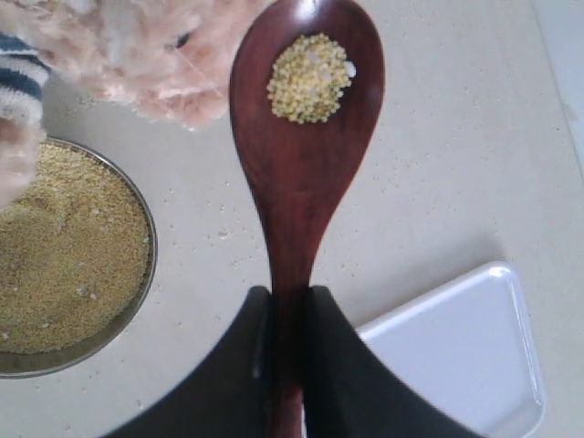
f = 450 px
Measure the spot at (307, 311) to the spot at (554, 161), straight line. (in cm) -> 48.0 centimeters
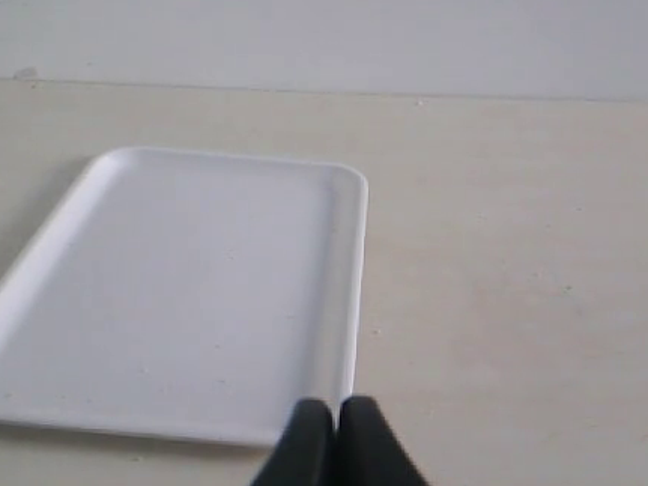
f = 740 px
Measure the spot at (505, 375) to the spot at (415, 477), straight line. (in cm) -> 30.4 centimeters
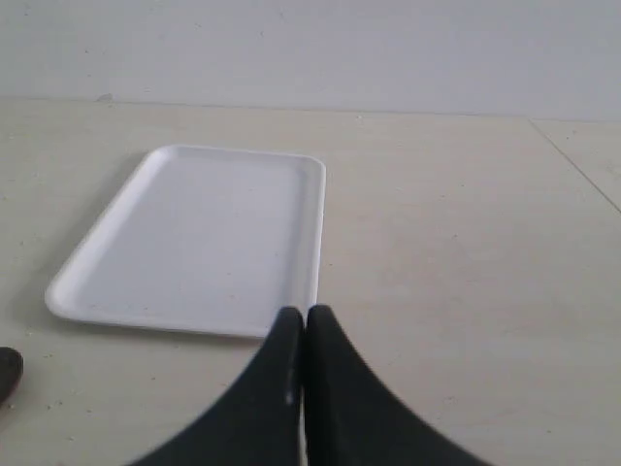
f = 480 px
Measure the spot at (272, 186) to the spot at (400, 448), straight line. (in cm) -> 44.0 centimeters
